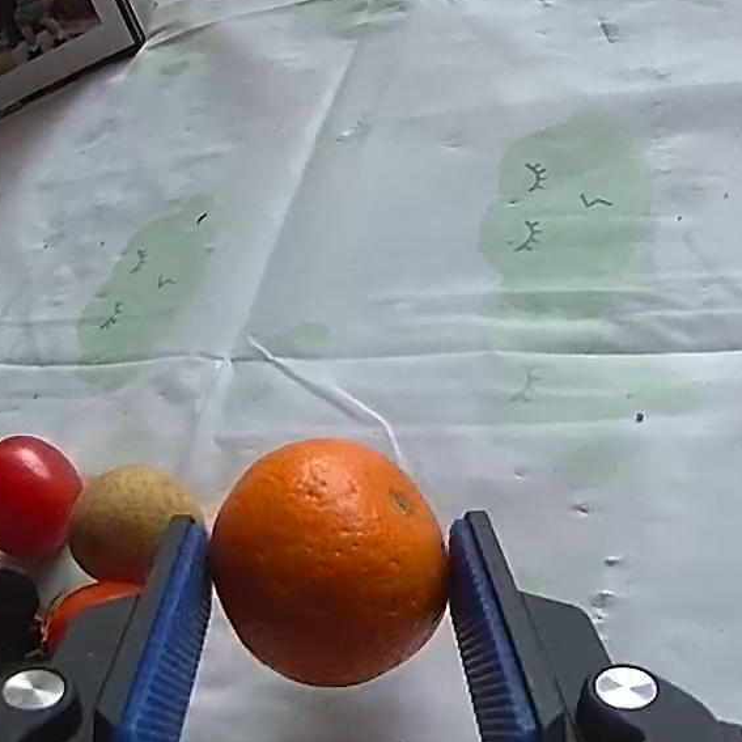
Prompt: will need to grip the orange near (325, 539), how wide is it
[A] 5.2 in
[B] 1.3 in
[C] 3.3 in
[D] 2.1 in
Response: B

